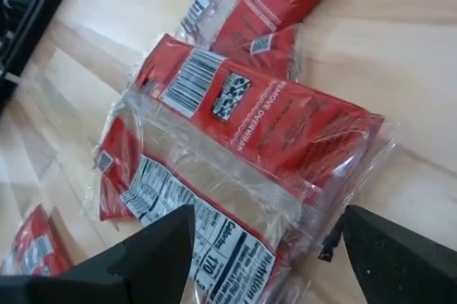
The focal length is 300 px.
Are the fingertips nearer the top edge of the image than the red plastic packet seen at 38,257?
Yes

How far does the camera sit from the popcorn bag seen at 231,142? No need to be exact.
15 centimeters

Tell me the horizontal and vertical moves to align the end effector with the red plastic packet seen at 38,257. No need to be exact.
18 centimeters to the left; 10 centimeters down

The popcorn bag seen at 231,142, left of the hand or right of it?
Left

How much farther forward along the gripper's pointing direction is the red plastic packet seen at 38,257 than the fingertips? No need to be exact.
11 centimeters

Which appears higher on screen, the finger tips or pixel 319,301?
The finger tips

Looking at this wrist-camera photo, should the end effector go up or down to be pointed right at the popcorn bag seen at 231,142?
Up

